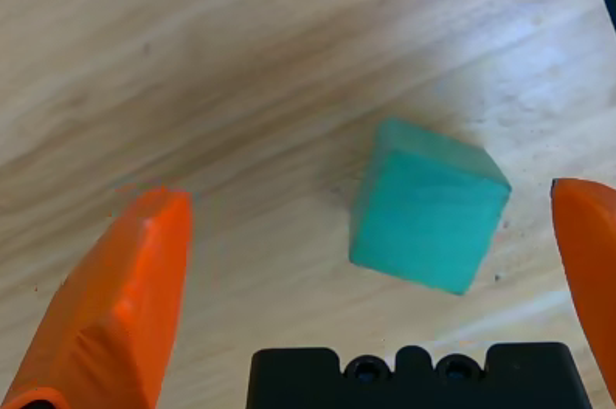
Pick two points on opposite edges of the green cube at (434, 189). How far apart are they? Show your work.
Physical span ~ 5.1 cm
Edges: (406, 279), (451, 139)
Span in the image = sqrt((451 - 406)**2 + (279 - 139)**2) = 147 px
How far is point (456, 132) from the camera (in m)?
0.22
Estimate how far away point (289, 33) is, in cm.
21.3
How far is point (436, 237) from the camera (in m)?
0.19
